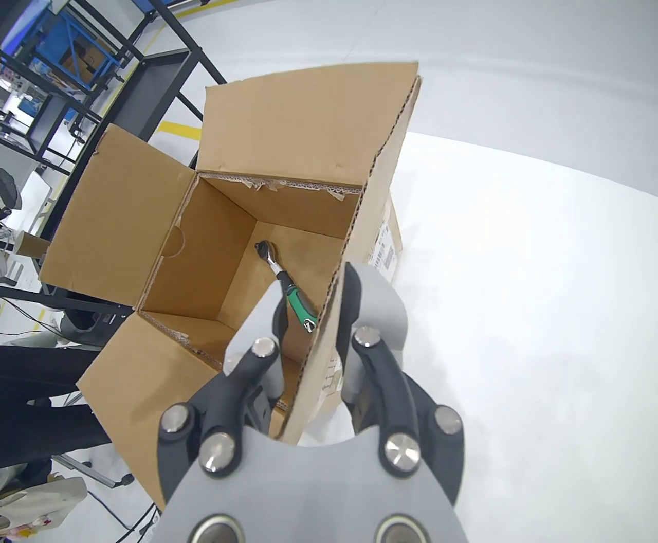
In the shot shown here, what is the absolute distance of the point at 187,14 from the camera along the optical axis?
2659 millimetres

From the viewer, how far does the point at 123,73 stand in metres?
2.50

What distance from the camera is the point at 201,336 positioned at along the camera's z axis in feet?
1.11

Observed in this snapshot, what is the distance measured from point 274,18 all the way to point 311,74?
8.214 ft

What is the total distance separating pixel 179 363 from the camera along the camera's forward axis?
263 millimetres

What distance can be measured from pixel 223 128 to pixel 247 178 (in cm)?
9.0

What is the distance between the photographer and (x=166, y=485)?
56 mm

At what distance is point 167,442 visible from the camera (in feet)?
0.20

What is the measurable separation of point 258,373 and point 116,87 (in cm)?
387.1

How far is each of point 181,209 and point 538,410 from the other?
0.54 metres

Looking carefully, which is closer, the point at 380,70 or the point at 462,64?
the point at 380,70

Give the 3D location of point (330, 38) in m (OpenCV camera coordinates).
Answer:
(0.040, -1.572, 1.602)

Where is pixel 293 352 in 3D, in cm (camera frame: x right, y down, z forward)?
(-5.0, 13.5, 39.3)

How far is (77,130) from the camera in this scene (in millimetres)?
2340

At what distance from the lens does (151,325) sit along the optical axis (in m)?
0.30

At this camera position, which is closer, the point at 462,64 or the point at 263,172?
the point at 263,172

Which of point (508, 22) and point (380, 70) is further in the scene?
point (508, 22)

